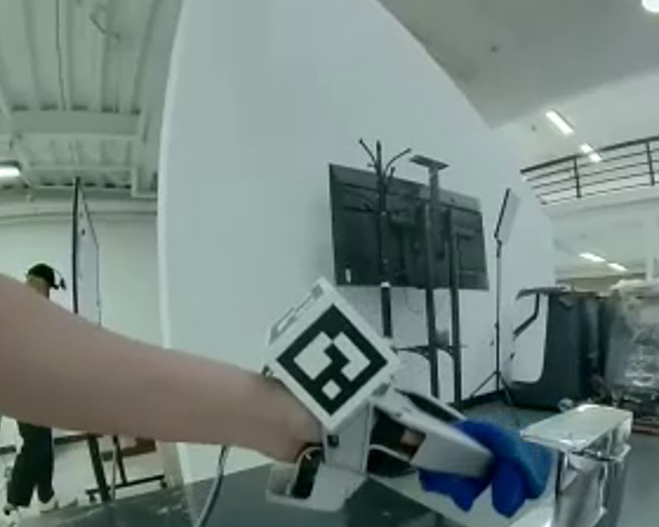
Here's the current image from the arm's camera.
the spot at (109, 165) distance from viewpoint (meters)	3.416
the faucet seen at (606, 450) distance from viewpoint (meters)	0.145
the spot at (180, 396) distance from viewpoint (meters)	0.220
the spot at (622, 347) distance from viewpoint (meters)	1.842
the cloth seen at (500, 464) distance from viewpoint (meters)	0.216
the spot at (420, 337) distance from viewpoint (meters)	2.148
